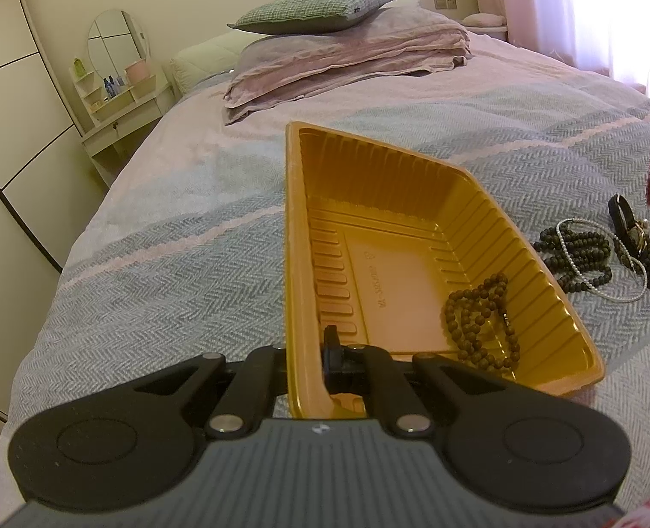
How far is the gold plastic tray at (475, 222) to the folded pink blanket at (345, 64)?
0.66 m.
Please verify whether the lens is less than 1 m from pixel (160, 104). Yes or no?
No.
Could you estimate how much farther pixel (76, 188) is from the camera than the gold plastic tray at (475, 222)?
1.15 m.
